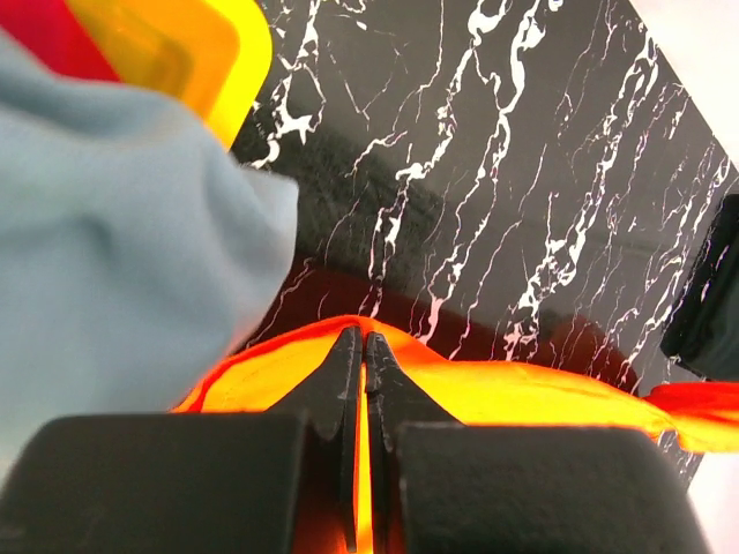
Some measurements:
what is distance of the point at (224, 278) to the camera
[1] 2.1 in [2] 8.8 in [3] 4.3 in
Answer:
3
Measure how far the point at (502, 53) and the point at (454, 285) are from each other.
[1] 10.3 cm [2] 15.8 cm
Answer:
2
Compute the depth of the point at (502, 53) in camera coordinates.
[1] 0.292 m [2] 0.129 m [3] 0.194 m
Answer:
1
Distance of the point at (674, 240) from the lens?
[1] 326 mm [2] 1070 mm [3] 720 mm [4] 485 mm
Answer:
4
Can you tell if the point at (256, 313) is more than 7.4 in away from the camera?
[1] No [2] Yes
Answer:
1
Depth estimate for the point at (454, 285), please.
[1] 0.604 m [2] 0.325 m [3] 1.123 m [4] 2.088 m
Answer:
2
